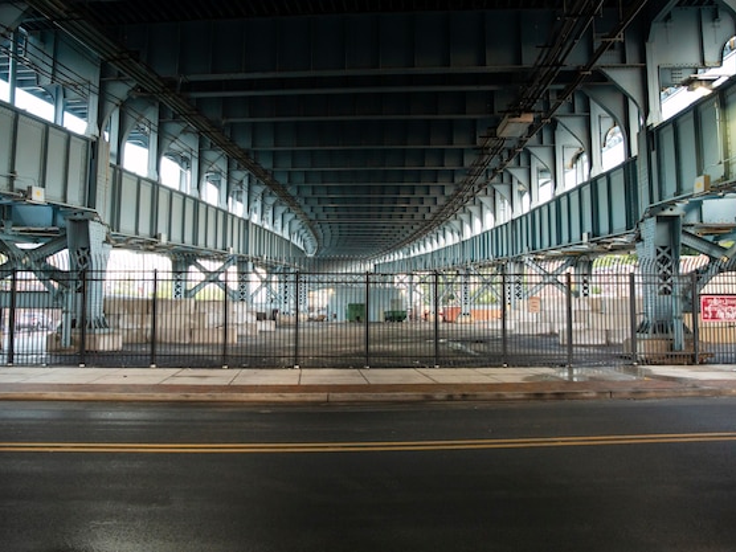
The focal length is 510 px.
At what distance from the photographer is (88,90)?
58.5 feet

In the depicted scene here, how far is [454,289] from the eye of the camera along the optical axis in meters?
48.2

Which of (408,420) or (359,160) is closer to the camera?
(408,420)

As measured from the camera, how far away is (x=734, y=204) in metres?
17.0

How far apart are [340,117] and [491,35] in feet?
23.9

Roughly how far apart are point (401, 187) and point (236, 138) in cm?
1428

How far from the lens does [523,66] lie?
52.0 feet

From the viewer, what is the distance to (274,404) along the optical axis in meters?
10.3

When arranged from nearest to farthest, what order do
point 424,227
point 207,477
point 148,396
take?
point 207,477, point 148,396, point 424,227

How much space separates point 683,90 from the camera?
20397mm

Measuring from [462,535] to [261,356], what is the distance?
41.6ft

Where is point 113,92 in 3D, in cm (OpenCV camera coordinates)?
(-920, -665, 1832)

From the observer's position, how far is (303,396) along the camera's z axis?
10.6 m

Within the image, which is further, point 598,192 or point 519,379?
point 598,192

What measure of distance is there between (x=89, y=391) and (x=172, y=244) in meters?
13.9

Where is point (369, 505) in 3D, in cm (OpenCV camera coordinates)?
(2, 220, 486)

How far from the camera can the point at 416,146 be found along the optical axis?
80.8ft

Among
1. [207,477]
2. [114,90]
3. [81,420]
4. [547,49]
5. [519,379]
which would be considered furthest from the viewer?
[114,90]

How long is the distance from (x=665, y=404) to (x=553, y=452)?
495 cm

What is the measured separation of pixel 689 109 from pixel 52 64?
2042 cm

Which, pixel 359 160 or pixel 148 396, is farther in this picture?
pixel 359 160

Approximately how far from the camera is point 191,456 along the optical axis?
21.4 ft

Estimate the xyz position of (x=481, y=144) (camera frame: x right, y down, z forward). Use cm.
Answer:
(540, -626, 2408)
